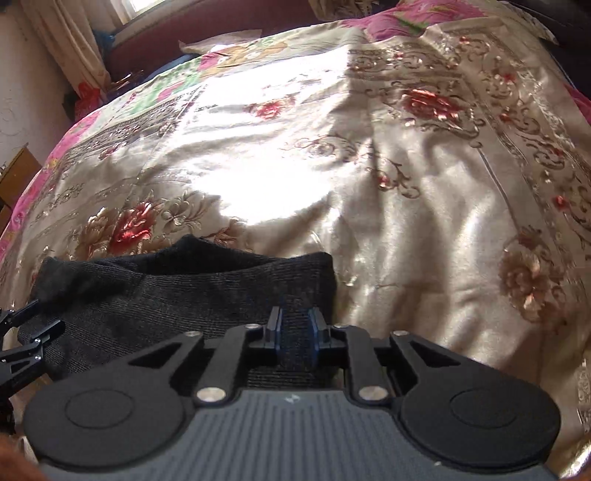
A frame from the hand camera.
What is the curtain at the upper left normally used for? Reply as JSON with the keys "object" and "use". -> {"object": "curtain", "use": "covering a window to block light and give privacy"}
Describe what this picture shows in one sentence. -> A black two-fingered gripper is held over a bed with a shiny, pale gold cover with red floral designs, where a dark piece of cloth is lying.
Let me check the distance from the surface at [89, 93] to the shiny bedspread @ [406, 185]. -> It comes to 2.418 metres.
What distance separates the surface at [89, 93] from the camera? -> Its depth is about 1.480 metres.
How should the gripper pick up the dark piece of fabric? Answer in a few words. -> Pinch a raised fold and lift gently.
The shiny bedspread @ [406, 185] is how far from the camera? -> Estimated at 0.273 metres.
